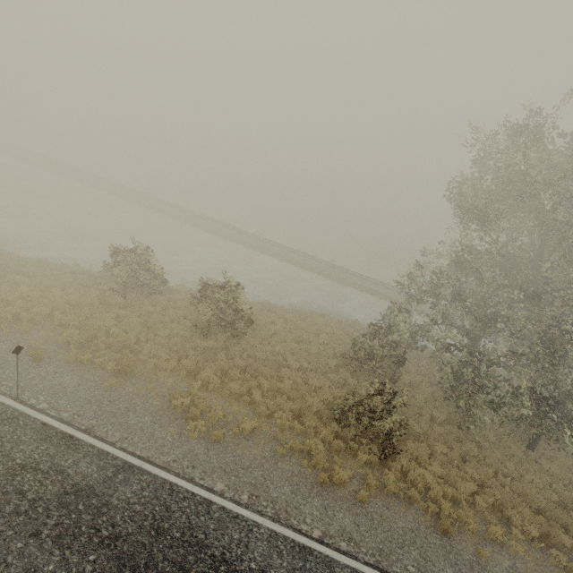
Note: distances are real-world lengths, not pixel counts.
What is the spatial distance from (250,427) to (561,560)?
1077 centimetres

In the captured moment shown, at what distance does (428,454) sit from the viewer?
11633 mm

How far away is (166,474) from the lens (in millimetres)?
7934

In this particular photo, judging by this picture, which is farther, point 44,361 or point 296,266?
point 296,266

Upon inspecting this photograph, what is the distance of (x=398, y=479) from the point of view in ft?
34.3

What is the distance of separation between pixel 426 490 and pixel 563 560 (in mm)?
4185

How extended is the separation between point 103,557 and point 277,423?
5.98 metres

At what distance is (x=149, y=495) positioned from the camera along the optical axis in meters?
7.29

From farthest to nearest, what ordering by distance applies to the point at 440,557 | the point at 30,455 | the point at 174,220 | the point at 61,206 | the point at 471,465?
the point at 174,220
the point at 61,206
the point at 471,465
the point at 440,557
the point at 30,455

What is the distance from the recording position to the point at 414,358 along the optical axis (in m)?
20.8

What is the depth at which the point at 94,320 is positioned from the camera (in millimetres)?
12656

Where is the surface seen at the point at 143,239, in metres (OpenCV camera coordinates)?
(-13.37, -4.40, 26.83)

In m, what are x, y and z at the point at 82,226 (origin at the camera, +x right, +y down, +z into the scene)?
(-17.86, -5.30, 25.12)

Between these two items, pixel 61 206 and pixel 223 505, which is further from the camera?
pixel 61 206

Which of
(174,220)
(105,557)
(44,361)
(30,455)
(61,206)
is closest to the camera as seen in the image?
(105,557)

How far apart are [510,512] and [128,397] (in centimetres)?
1427

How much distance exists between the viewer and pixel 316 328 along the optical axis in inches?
774

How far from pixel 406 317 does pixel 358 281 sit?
1909 centimetres

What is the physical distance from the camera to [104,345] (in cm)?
1154

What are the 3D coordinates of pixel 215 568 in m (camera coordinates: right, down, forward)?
(-1.58, 6.28, 6.37)

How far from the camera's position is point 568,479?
13445 millimetres

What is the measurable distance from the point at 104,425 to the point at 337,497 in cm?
758

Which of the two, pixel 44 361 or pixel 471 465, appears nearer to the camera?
pixel 44 361
